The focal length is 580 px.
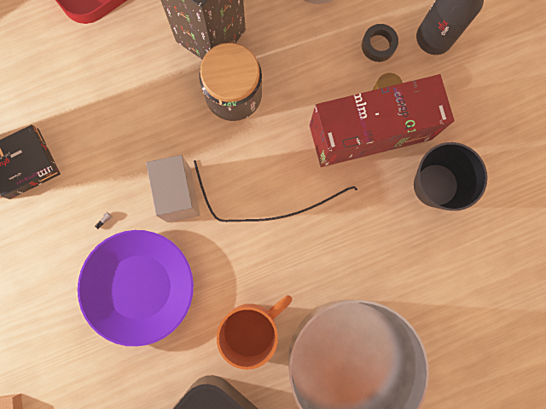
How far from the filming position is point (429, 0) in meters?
0.868

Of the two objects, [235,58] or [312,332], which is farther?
[312,332]

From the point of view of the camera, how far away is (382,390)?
0.790m

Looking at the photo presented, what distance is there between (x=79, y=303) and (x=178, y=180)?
0.720 feet

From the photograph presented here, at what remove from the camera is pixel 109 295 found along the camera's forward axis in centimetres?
80.1

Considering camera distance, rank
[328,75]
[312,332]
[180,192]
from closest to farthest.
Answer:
[180,192]
[312,332]
[328,75]

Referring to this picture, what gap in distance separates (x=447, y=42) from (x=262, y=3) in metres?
0.274

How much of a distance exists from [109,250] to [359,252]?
0.346 metres

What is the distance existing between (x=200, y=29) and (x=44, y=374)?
1.657ft

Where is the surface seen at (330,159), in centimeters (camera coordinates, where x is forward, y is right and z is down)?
(78.9, 7.8, -6.1)

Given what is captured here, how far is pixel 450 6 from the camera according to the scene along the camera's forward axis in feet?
2.403

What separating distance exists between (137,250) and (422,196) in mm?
395

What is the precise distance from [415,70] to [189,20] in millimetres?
341

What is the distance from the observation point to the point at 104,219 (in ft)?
2.652

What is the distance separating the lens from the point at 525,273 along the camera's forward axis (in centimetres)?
81.8

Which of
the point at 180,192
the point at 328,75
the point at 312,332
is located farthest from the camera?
the point at 328,75

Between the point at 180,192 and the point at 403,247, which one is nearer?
the point at 180,192

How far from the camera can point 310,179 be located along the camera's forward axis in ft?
2.724

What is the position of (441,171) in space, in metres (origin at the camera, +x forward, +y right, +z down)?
(0.830, 0.240, -0.047)

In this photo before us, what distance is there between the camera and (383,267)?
816 millimetres

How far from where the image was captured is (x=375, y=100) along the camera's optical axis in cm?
73.9

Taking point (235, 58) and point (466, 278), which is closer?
point (235, 58)

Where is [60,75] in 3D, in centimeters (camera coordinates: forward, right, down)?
(84.4, -30.8, -18.7)
